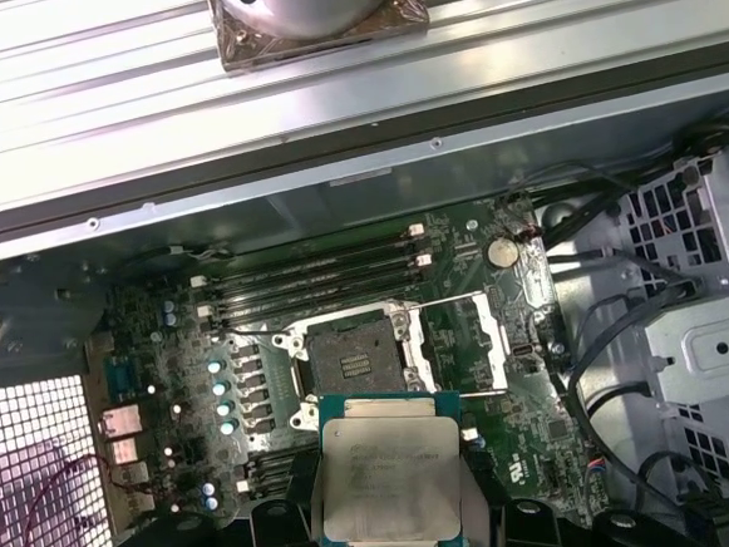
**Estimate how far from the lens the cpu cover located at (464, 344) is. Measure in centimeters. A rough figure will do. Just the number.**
33

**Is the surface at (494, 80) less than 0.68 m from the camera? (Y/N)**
Y

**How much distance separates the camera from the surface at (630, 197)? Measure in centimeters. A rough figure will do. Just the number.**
33

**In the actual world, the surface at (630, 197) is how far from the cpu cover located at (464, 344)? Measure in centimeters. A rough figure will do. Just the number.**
15

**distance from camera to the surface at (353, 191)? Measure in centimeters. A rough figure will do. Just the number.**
26

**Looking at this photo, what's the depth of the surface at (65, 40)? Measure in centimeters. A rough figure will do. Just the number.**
38

